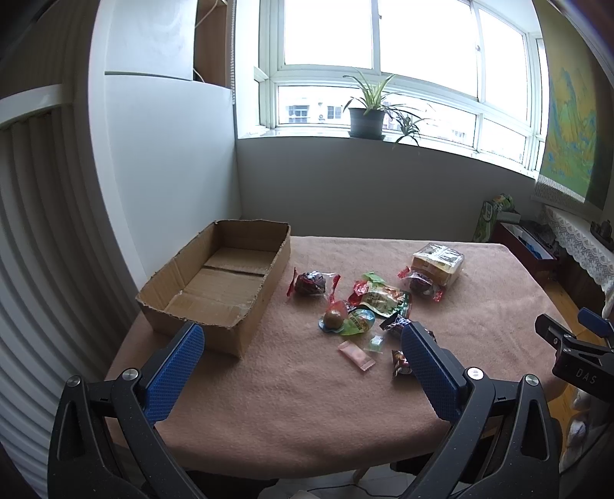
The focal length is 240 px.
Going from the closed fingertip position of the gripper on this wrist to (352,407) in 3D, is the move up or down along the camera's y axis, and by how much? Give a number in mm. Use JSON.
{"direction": "down", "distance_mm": 126}

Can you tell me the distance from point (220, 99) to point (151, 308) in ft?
2.17

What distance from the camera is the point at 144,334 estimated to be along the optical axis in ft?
0.91

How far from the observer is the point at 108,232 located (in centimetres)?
25.8

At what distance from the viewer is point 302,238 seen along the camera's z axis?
1.671 ft

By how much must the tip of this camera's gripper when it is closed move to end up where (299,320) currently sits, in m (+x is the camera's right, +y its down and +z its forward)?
(-0.004, 0.056, 0.185)

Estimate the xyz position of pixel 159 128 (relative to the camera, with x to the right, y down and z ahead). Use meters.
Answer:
(-0.273, -0.240, 0.342)

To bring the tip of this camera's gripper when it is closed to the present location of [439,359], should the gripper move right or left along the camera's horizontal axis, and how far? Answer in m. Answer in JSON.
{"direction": "right", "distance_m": 0.052}

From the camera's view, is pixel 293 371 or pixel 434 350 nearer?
pixel 434 350

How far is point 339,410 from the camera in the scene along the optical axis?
20.5 centimetres

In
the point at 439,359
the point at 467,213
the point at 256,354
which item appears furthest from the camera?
the point at 467,213

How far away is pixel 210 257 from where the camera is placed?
1.439ft

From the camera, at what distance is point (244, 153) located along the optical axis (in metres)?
0.81

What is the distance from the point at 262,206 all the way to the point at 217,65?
59.7 centimetres

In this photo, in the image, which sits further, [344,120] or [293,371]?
[344,120]

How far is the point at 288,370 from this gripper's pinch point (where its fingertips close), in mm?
154

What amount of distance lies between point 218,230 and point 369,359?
0.37 meters

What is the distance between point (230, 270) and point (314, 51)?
5.069 feet

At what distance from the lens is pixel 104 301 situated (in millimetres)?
337

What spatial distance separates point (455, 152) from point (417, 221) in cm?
35.1

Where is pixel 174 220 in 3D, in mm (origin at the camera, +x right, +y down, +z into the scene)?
(-273, -71, 447)

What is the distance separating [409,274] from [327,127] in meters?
1.35

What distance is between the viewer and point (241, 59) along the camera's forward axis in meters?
0.67

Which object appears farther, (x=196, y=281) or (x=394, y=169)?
(x=394, y=169)

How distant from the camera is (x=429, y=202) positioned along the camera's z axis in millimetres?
874

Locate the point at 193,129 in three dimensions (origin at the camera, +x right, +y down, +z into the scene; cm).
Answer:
(-26.8, -30.6, 47.5)

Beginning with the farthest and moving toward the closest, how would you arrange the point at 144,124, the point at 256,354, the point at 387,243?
the point at 387,243 → the point at 144,124 → the point at 256,354
